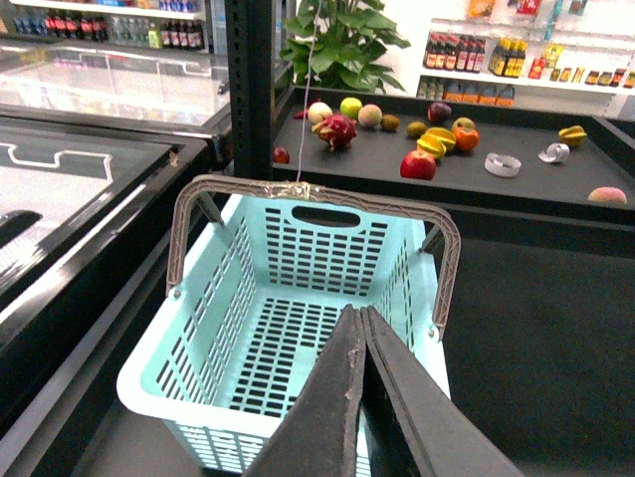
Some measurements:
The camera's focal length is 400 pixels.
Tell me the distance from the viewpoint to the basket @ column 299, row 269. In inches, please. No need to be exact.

27 inches

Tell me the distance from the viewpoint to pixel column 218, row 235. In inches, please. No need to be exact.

20 inches

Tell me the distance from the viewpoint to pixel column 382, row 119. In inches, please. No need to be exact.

57 inches

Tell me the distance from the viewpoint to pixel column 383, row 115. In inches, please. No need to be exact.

63 inches

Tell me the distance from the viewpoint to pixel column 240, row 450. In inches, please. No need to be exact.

15 inches

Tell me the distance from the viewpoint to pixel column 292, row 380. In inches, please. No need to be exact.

22 inches

